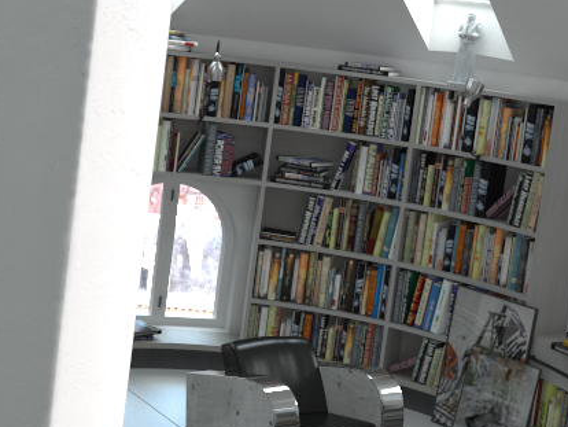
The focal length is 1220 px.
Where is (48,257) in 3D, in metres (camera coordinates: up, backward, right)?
(-0.08, -2.30, -0.45)

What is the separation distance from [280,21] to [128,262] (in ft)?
18.3

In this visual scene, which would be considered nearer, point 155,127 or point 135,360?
point 155,127

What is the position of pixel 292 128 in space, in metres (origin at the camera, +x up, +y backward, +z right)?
(0.55, -7.82, 0.06)

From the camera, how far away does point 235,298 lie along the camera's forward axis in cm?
833

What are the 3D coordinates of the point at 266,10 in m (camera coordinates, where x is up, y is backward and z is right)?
(1.30, -7.70, -0.11)

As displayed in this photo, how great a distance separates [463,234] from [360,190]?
724 millimetres

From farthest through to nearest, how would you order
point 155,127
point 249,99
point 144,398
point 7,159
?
1. point 249,99
2. point 144,398
3. point 155,127
4. point 7,159

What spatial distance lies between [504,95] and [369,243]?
4.30 feet

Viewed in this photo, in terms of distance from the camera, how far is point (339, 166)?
7.86 metres

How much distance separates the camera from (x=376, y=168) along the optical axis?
7.85 m

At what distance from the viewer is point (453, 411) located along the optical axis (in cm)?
753

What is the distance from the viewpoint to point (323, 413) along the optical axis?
624 cm

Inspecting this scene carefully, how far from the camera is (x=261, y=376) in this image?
5804 millimetres

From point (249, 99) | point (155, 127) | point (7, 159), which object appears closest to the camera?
point (7, 159)

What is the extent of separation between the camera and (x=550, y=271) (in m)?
7.27

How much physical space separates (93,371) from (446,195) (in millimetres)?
5435

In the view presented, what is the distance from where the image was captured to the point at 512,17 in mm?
7051

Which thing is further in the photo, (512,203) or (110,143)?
(512,203)

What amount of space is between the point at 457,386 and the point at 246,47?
2.56 metres

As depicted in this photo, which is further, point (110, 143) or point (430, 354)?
point (430, 354)

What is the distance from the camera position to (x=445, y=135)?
7.58m

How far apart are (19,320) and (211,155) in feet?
18.1
